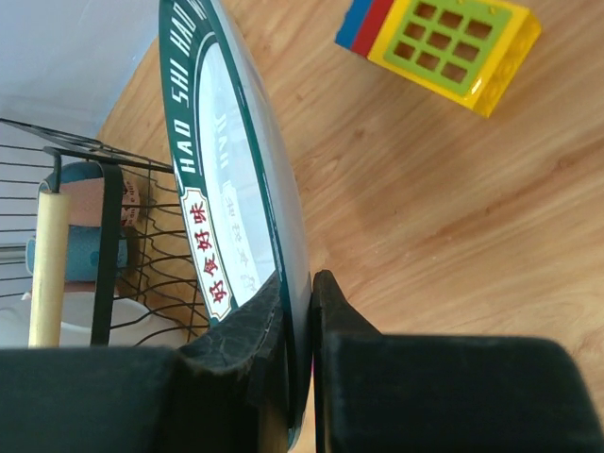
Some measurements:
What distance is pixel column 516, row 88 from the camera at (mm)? approx. 262 millimeters
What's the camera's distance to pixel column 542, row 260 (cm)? approx. 25.3 centimeters
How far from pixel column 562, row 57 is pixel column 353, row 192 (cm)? approx. 17.8 centimeters
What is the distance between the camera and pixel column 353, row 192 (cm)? approx. 35.2 centimeters
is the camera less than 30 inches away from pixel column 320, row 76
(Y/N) Y
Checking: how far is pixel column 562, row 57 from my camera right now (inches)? approx. 9.6 inches
